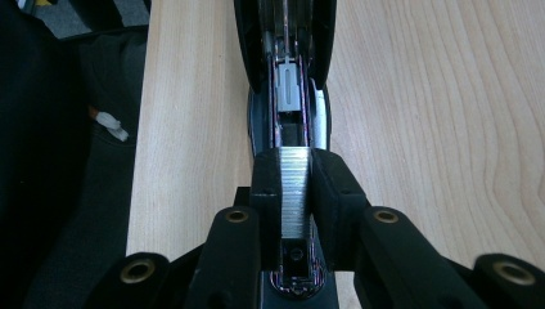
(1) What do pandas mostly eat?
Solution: Giant pandas mostly eat bamboo.
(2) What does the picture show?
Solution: A black gripper is around an open stapler with a strip of staples in it, on a light wood-grain table.
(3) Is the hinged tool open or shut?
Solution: It is open.
(4) Tell me the distance from the camera to the spot at (64,160). Tell me briefly.
Solution: The spot at (64,160) sits about 24.1 centimetres away.
(5) Which of point (526,72) and point (43,166) is the camera farther from? Tell me briefly.
Solution: The farther one is point (43,166).
(6) What is the depth value of point (225,151)? Tell me briefly.
Solution: It's 18.7 centimetres away.
(7) For the log: distance between point (424,277) and the spot at (64,160)? Tell me briefly.
Solution: I'd say 28.2 centimetres.
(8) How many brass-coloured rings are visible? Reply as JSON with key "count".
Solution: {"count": 4}
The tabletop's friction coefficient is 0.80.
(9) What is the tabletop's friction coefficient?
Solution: The tabletop's friction coefficient is 0.80.
